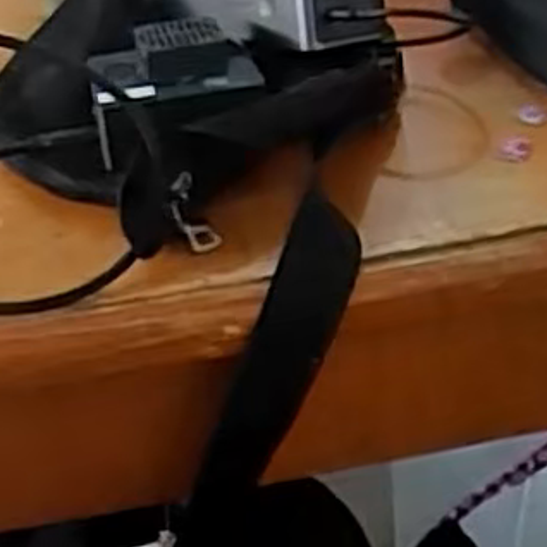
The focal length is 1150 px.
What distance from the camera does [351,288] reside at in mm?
449

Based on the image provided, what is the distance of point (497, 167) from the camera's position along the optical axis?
48.9cm

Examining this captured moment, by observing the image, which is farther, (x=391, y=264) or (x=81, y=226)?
(x=81, y=226)

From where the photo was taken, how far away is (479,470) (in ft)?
3.224

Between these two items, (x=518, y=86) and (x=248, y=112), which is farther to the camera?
(x=518, y=86)

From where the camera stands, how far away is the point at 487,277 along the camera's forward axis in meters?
0.450

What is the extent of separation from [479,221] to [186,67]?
0.513ft

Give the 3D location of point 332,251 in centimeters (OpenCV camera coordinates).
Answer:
(2.3, -0.8, 45.1)

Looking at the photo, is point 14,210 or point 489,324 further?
point 14,210

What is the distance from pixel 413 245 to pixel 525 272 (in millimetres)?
45

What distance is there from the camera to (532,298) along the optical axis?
454 mm

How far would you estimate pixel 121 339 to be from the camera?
0.449m

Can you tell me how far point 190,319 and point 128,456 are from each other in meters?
0.069

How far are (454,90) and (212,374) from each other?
0.201 m

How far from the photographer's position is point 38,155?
0.522m

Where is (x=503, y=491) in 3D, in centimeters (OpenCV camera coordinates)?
(19.1, 18.0, 97.1)

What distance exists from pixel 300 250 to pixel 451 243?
0.060 m

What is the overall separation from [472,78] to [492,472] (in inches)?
19.52

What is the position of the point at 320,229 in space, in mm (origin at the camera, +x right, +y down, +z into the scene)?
(19, -17, 452)

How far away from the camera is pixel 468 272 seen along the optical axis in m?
0.451

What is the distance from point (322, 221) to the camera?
453mm
